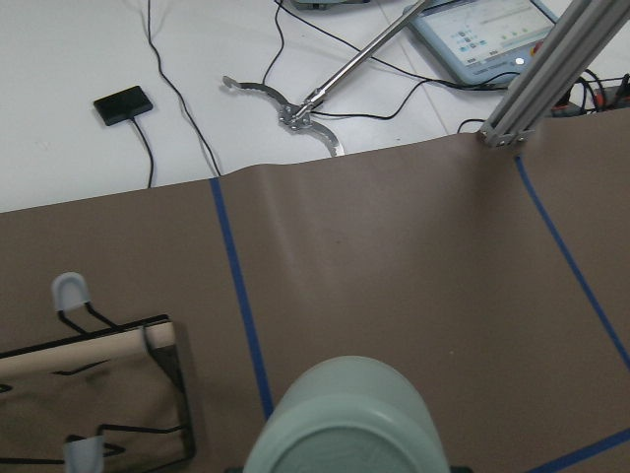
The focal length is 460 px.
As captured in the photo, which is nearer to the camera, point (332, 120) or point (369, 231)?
point (369, 231)

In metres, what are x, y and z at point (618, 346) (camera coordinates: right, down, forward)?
(0.347, 0.123, 0.520)

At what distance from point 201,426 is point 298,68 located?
59.5 centimetres

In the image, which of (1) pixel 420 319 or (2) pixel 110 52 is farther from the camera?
(2) pixel 110 52

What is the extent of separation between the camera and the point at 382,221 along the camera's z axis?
21.48 inches

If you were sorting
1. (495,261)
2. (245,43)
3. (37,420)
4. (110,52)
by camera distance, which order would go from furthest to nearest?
(245,43) → (110,52) → (495,261) → (37,420)

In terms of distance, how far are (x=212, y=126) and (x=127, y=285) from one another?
1.059 ft

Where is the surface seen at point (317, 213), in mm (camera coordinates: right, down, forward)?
(3, -30, 537)

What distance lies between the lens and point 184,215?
50.9 cm

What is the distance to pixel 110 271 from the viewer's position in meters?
0.469

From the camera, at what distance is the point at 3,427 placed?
0.392 m

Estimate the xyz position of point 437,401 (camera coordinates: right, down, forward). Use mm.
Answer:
(123, 164, 460)

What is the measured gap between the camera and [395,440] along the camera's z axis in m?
0.138

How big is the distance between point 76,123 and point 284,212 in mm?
366

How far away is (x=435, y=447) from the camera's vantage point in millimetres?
143

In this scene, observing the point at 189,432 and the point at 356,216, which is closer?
the point at 189,432

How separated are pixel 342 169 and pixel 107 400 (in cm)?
35.7

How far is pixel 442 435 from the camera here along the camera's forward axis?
0.447 metres

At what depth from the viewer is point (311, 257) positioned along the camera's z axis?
0.509m

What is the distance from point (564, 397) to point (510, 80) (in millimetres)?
558

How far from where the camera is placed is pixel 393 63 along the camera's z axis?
822 mm

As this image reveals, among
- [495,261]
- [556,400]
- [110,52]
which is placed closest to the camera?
[556,400]

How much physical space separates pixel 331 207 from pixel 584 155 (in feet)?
1.261
